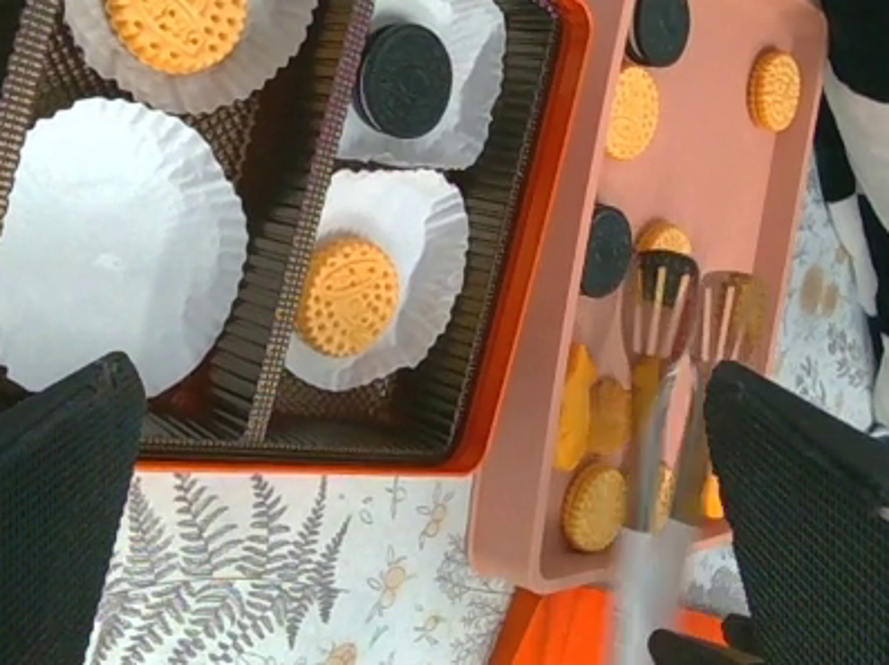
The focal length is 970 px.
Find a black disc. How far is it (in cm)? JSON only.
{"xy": [610, 236], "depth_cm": 47.8}
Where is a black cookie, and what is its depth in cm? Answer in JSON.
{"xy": [404, 81], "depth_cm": 38.4}
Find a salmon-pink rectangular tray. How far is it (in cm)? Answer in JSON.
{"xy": [715, 180], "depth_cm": 56.8}
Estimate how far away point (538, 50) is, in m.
0.406
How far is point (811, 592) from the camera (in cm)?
10.7
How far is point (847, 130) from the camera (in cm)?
64.1
